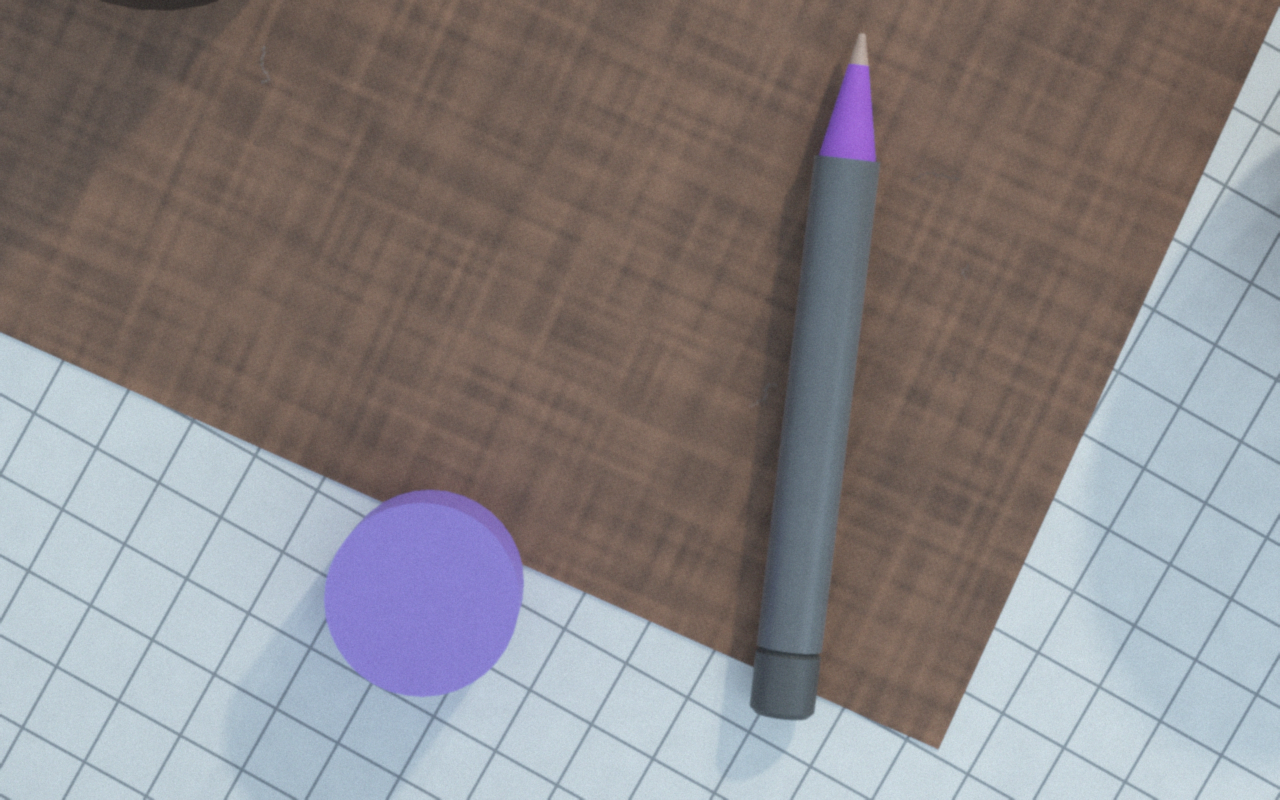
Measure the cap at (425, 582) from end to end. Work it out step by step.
Actual size ≈ 3.3 cm
Opposite edges: (396, 692), (450, 493)
Apparent size = √((450 - 396)² + (692 - 493)²) = 206 px
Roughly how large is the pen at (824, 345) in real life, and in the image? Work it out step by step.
Actual size ≈ 11.1 cm
Opposite edges: (780, 718), (862, 34)
Apparent size = √((862 - 780)² + (718 - 34)²) = 689 px
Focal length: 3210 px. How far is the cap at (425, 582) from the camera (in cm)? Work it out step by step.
Depth = focal length · actual size / apparent size = 3210 · 3.3 / 206 = 51.4 cm
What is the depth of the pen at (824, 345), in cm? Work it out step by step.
Depth = focal length · actual size / apparent size = 3210 · 11.1 / 689 = 51.7 cm
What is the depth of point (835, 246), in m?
0.514
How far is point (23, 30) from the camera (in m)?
0.522
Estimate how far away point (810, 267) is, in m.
0.516
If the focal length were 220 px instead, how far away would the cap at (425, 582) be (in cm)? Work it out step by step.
Depth = focal length · actual size / apparent size = 220 · 3.3 / 206 = 3.5 cm
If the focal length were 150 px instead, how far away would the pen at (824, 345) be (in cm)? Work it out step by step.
Depth = focal length · actual size / apparent size = 150 · 11.1 / 689 = 2.4 cm
